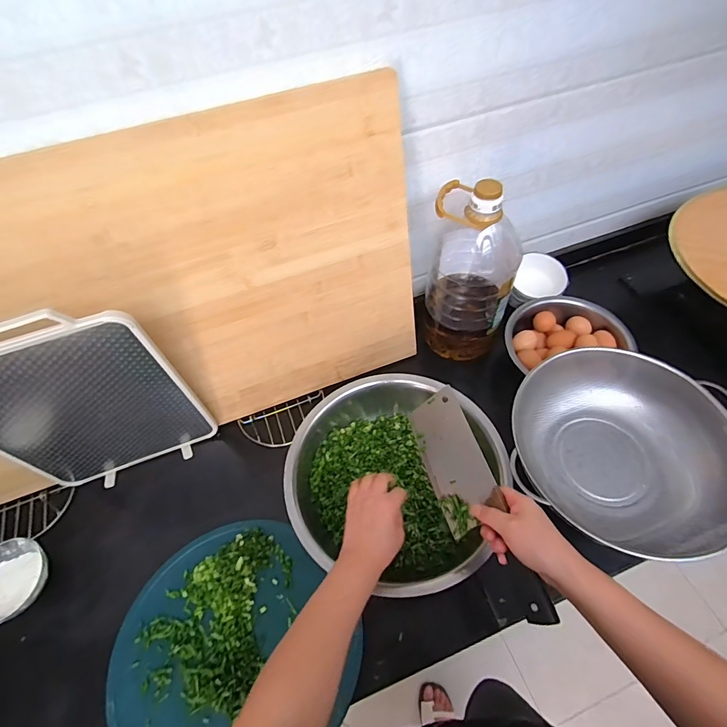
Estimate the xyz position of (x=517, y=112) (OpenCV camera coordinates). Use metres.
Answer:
(0.253, -0.412, 0.668)

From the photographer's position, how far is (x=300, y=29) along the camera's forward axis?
1.531 ft

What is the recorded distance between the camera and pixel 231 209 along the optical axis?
554 mm

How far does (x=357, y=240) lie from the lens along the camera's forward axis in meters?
0.65

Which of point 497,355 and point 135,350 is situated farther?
point 497,355

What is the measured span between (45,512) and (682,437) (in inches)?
42.04

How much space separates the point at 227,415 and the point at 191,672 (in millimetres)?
396

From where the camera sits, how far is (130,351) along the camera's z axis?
56.1 centimetres

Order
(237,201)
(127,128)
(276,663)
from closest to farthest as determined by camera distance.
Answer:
(276,663) → (127,128) → (237,201)

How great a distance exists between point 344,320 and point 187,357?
27.6 cm

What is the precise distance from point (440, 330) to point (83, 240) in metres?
0.60

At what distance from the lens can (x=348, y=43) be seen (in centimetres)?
49.7

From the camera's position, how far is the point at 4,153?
0.45 meters

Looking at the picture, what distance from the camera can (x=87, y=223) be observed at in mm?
507

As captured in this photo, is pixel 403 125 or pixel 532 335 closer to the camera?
pixel 403 125

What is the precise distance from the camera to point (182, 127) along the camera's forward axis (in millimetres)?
487

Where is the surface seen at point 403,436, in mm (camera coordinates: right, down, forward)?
(69, 126, 705)

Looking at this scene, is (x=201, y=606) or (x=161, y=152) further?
(x=201, y=606)

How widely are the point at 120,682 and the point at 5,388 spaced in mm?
437

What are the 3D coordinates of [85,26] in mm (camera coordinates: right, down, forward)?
(-275, -334, 403)

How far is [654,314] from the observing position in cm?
94.7

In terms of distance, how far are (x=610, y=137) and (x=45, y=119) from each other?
2.971 ft

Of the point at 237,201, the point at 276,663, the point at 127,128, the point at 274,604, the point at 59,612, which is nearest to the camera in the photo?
the point at 276,663
